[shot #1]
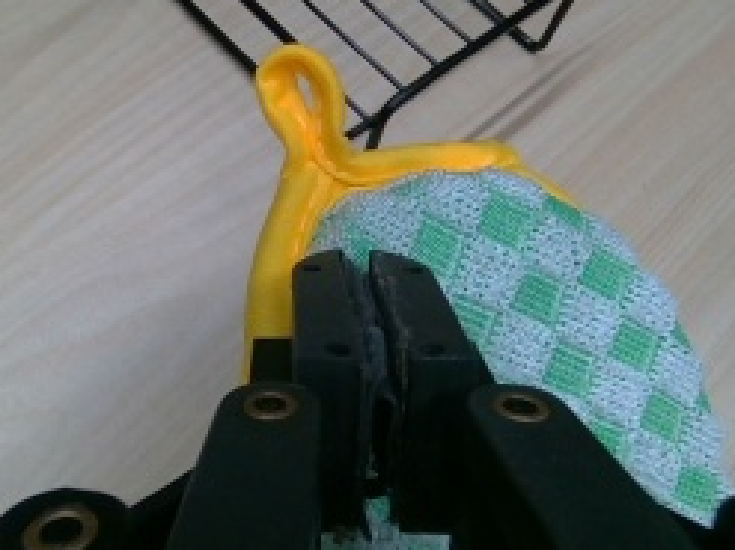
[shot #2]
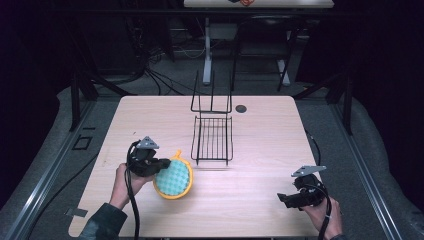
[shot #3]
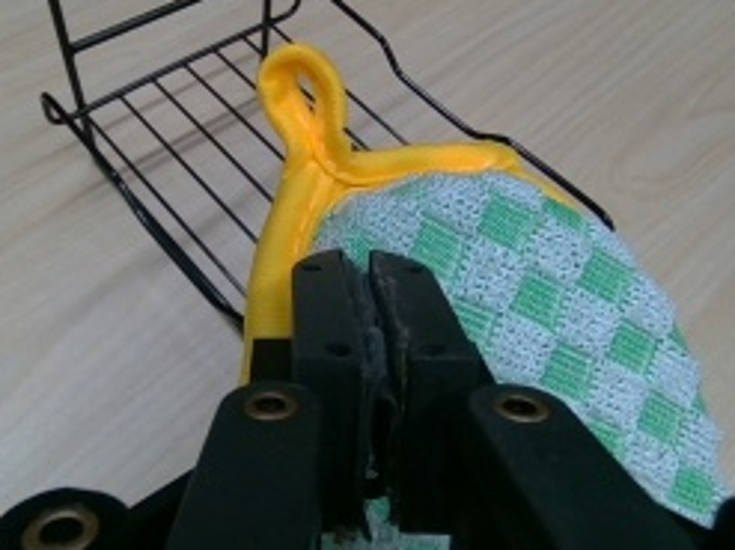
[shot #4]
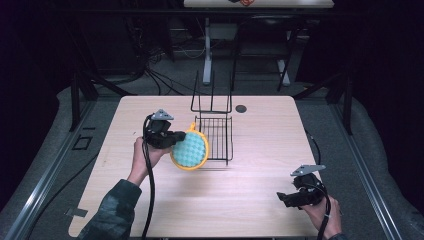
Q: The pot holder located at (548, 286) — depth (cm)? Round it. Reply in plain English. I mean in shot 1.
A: It's about 14 centimetres away.
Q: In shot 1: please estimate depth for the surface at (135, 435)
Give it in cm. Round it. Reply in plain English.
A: It's roughly 19 centimetres from the lens.
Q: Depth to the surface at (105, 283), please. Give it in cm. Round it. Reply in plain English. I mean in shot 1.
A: The depth is 21 centimetres.
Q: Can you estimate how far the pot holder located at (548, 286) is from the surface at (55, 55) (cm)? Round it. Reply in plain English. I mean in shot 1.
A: That's roughly 21 centimetres.
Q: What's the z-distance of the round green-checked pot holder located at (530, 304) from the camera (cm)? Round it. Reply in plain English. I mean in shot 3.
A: The depth is 14 centimetres.
